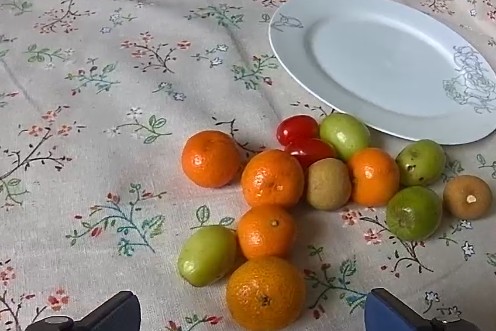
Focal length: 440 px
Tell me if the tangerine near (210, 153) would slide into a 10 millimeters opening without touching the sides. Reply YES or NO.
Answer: NO.
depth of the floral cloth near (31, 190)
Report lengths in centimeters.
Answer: 22.4 centimeters.
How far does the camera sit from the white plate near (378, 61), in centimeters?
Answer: 33.7 centimeters.
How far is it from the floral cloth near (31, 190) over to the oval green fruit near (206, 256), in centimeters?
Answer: 11.3 centimeters.
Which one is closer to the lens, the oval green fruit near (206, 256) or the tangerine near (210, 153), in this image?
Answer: The oval green fruit.
